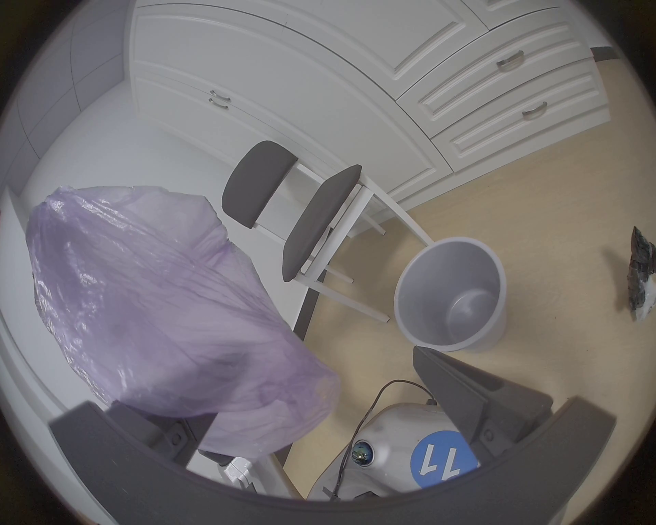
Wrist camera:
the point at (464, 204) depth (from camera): 0.57 meters.
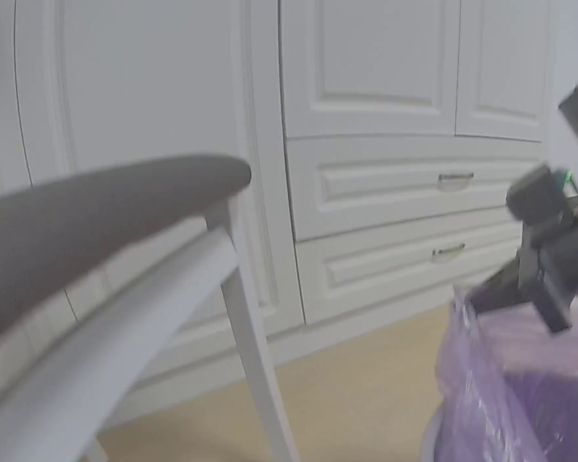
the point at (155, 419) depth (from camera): 0.62 meters.
